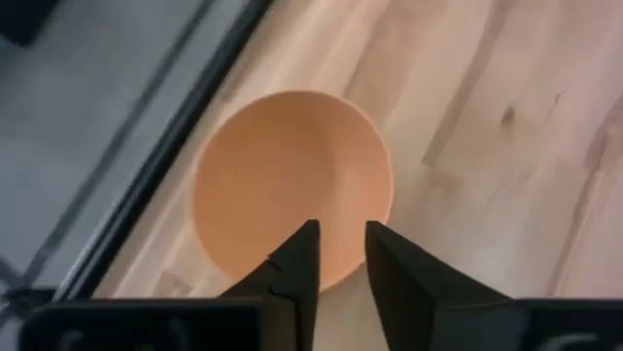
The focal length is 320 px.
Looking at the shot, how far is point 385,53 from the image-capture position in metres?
0.338

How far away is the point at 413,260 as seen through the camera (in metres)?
0.074

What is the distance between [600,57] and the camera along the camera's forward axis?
11.01 inches

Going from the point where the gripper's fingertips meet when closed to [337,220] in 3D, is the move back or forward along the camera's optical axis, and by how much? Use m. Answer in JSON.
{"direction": "forward", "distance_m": 0.170}

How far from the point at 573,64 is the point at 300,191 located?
27.5 cm

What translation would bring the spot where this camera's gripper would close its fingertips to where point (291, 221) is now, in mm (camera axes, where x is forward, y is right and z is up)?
(180, -31, -20)

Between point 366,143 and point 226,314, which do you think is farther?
point 366,143

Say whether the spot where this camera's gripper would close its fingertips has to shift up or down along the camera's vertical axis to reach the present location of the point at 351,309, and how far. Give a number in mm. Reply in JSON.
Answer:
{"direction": "down", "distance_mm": 95}

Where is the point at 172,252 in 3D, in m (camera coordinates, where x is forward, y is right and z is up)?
(0.334, -0.150, -0.077)

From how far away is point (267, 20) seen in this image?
0.394 m

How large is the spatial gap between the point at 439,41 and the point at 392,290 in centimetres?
31.9

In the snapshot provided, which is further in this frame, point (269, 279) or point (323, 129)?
point (323, 129)

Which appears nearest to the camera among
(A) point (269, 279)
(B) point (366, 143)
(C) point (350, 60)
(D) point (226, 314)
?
(D) point (226, 314)

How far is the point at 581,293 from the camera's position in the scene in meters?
0.234

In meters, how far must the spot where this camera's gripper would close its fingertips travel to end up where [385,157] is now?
0.126

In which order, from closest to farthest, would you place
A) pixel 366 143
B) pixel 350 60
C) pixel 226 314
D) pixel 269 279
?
1. pixel 226 314
2. pixel 269 279
3. pixel 366 143
4. pixel 350 60

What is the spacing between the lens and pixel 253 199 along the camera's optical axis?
28.5 cm

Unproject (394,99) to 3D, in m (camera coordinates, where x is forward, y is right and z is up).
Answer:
(0.319, 0.081, 0.080)

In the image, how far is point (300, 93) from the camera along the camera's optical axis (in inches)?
9.90

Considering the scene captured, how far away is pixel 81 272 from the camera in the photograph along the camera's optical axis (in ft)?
1.138

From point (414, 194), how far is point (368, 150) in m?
0.075

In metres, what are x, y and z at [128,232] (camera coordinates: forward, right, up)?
(0.350, -0.209, -0.060)

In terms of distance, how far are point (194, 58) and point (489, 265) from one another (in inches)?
69.20

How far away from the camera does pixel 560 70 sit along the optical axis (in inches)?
11.23

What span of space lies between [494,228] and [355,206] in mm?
117

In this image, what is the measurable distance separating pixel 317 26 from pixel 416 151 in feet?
0.634

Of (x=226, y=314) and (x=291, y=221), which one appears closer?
(x=226, y=314)
